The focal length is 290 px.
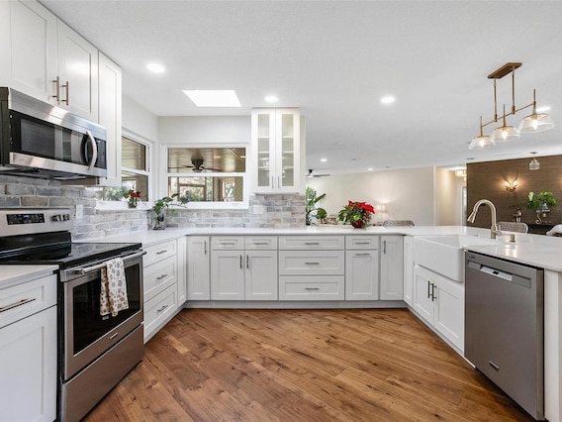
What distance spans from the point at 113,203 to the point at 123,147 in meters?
0.75

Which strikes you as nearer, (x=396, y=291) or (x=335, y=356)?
(x=335, y=356)

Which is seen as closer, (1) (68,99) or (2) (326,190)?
(1) (68,99)

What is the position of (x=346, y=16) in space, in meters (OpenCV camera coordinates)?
(0.42, -1.22, 1.78)

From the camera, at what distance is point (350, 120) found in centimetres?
395

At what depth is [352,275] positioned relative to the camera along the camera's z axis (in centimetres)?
315

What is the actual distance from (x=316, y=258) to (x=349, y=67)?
6.26 feet

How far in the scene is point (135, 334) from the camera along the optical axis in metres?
2.10

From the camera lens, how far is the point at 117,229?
2998 mm

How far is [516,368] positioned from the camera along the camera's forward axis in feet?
5.00

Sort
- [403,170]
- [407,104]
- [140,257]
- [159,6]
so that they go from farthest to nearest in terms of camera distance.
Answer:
1. [403,170]
2. [407,104]
3. [140,257]
4. [159,6]

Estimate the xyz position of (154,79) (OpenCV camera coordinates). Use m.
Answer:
(-1.17, -1.23, 2.73)

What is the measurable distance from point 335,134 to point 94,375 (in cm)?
428

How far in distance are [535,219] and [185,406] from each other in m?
9.17

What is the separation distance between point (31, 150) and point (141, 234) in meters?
1.54

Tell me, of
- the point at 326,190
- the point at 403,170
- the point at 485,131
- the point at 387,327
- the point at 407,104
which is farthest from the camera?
the point at 326,190

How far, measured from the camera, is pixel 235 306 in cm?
326

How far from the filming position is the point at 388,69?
244 centimetres

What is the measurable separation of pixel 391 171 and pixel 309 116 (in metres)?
7.11

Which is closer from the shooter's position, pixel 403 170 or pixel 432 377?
pixel 432 377

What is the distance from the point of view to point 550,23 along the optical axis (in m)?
1.79

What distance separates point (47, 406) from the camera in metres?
1.42

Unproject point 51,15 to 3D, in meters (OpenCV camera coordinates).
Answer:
(-1.42, -1.21, 1.85)
